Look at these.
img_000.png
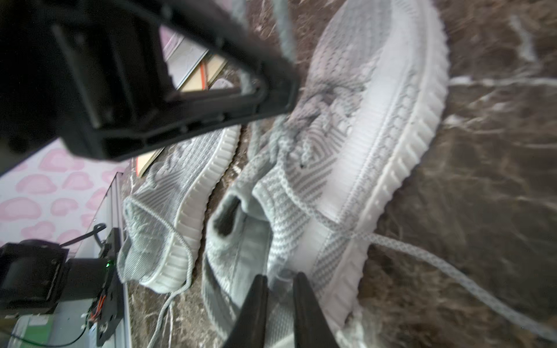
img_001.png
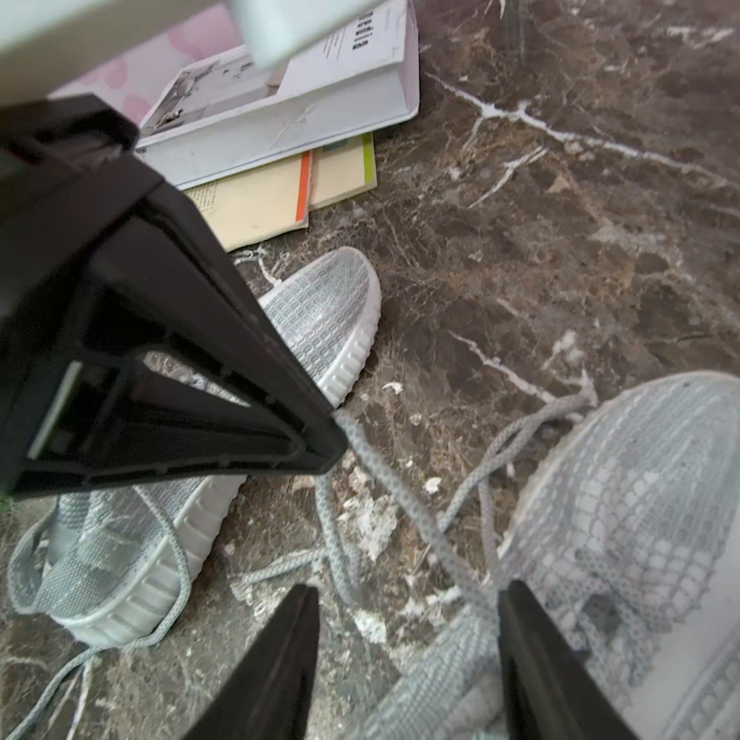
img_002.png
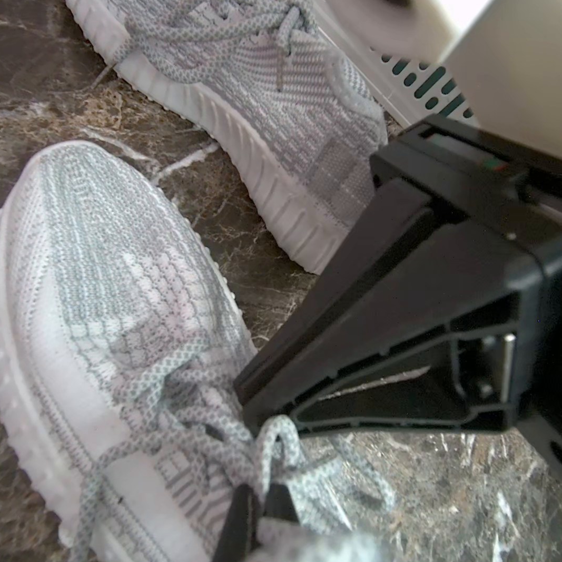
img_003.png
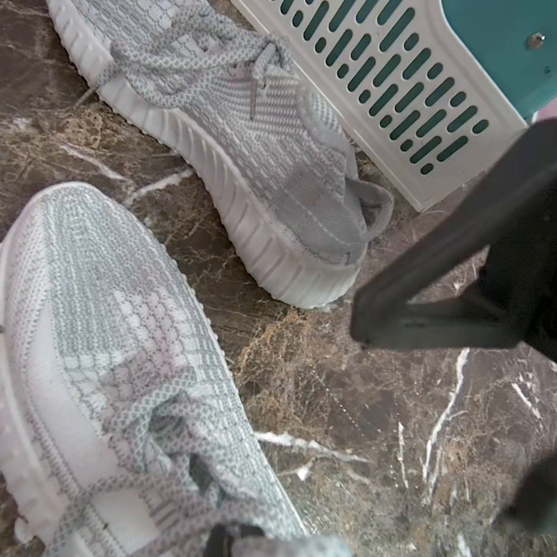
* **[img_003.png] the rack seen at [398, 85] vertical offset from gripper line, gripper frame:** 115 mm up
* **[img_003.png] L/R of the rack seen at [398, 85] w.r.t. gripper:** Right
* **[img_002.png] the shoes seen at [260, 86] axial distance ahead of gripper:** 125 mm
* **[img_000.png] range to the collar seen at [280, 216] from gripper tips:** 32 mm
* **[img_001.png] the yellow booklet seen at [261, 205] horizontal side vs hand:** Left
